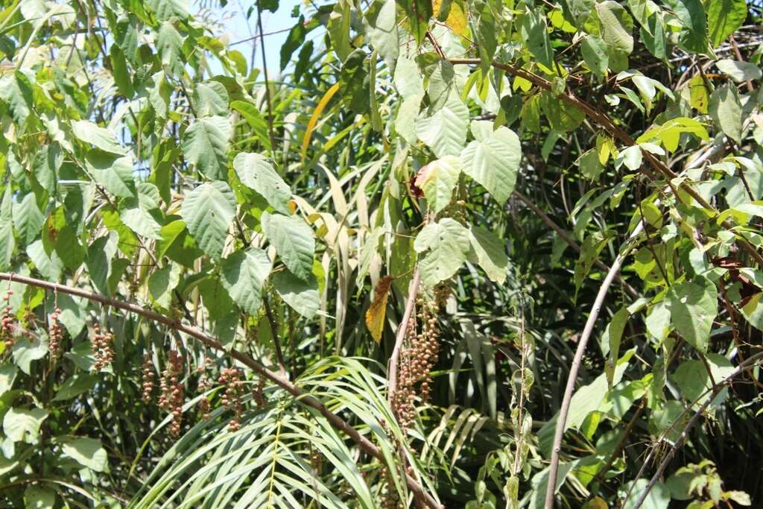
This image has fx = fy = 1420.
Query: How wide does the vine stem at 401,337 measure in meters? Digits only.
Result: 0.01
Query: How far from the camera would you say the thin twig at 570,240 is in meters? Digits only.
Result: 2.52
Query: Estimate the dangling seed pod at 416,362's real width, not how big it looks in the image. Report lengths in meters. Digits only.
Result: 0.05
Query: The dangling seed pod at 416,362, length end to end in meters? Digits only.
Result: 0.18
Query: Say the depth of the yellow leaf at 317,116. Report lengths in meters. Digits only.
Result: 2.64
